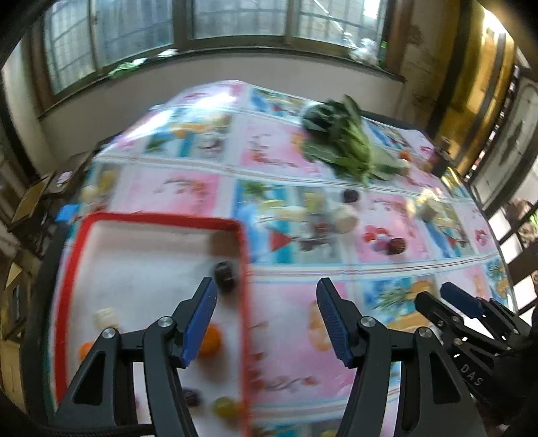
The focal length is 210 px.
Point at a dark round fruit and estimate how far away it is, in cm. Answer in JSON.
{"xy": [223, 273], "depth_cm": 17.4}
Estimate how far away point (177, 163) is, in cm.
25.1
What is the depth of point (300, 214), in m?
0.25
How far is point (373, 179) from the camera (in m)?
0.30
